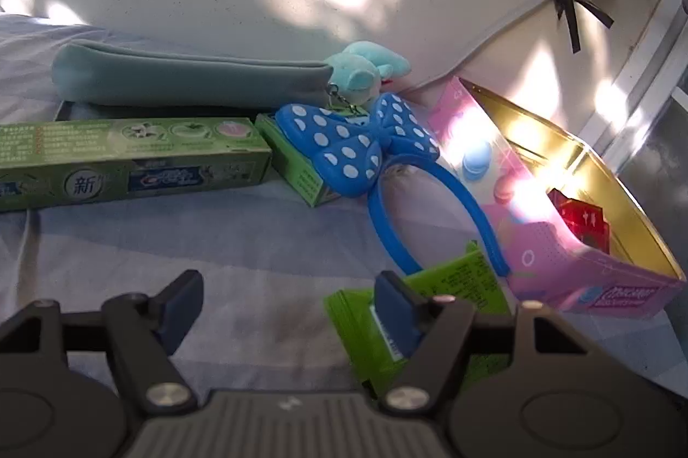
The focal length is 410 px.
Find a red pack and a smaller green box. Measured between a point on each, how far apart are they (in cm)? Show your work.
Red pack: pixel (580, 217), depth ~ 30.2 cm
Smaller green box: pixel (300, 172), depth ~ 28.2 cm
Difference in the image plane ~ 26.4 cm
Depth difference = 30.2 - 28.2 = 2.0 cm
Straight-line distance = sqrt(difference in the image plane**2 + depth difference**2) = sqrt(26.4**2 + 2.0**2) = 26.5 cm
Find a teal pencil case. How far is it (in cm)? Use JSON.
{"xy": [188, 79], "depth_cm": 25.7}
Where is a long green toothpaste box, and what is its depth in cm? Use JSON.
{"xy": [107, 163], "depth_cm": 20.5}
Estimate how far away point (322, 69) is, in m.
0.313
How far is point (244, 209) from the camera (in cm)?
25.8
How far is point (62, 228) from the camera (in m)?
0.196
